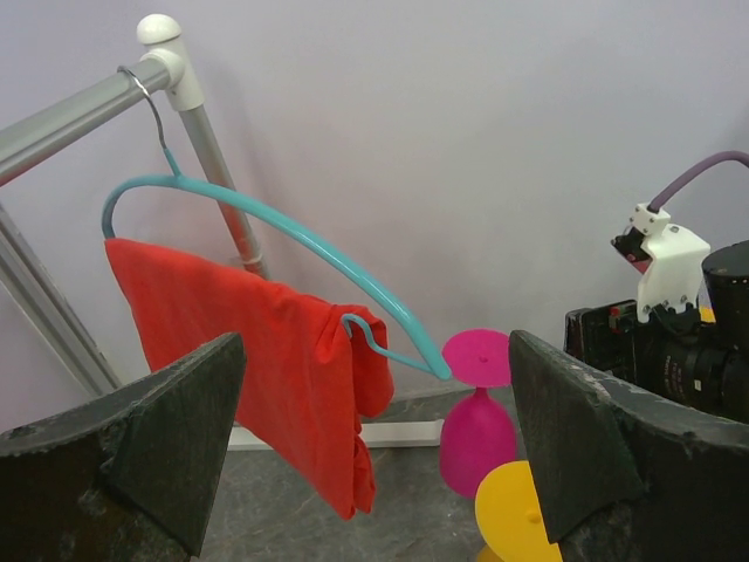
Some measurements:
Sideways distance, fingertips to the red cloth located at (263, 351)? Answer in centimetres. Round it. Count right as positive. -9
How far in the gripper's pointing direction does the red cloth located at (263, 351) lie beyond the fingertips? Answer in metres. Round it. 0.11
